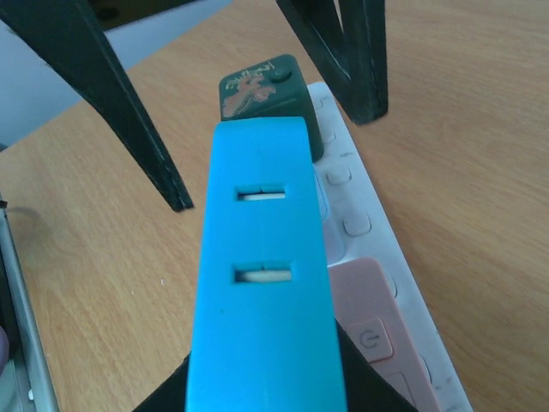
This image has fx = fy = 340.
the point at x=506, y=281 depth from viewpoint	0.189 metres.
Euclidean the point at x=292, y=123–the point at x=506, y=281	0.189 metres.
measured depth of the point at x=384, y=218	0.202 metres.
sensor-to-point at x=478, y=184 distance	0.230 metres.
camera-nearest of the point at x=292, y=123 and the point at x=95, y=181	The point at x=292, y=123.
